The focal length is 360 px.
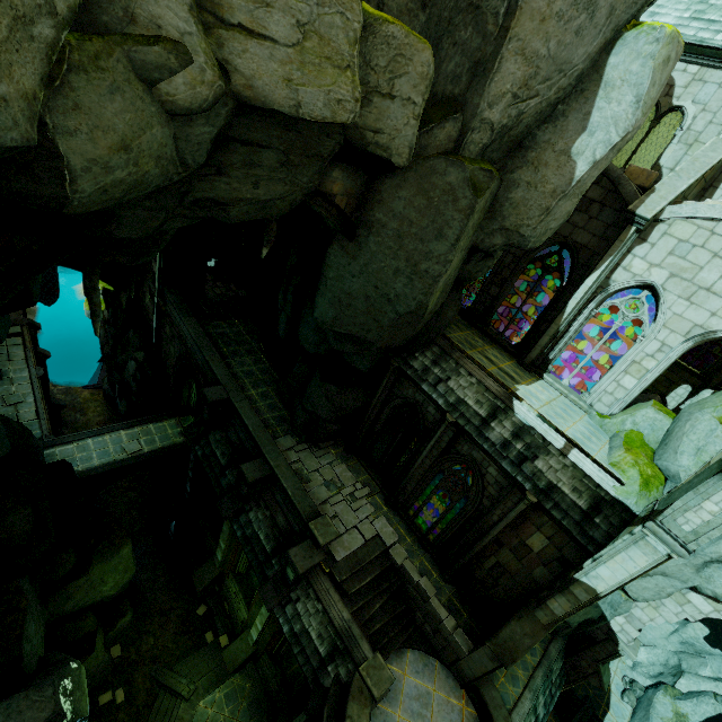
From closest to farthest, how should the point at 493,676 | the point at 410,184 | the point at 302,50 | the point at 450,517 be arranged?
the point at 302,50
the point at 410,184
the point at 493,676
the point at 450,517

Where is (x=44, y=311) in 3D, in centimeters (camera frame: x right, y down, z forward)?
(-3167, -491, 3612)

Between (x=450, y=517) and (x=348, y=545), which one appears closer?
(x=348, y=545)

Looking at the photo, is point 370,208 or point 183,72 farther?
point 370,208

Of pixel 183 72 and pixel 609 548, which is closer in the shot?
pixel 183 72

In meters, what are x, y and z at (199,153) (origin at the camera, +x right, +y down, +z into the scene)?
(-2.73, -3.49, 6.09)

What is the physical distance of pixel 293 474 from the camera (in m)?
15.0

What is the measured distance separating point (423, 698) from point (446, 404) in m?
10.2

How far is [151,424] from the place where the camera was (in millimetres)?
23203

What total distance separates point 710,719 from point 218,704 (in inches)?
994

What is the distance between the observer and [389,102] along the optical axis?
7.83 m

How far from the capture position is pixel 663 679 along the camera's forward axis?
21906 mm

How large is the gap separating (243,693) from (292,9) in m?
24.0

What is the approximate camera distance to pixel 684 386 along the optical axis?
23.8 m

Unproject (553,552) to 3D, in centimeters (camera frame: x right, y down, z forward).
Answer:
(610, 606, 1145)

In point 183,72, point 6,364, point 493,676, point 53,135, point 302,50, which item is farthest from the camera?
point 6,364

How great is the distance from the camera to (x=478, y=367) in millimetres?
13680

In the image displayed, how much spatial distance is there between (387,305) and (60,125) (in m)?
8.90

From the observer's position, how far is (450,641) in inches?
514

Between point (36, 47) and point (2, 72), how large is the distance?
43 centimetres

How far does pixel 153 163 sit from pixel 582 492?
43.9 feet

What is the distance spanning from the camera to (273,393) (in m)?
19.3

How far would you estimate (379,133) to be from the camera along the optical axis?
27.0 ft
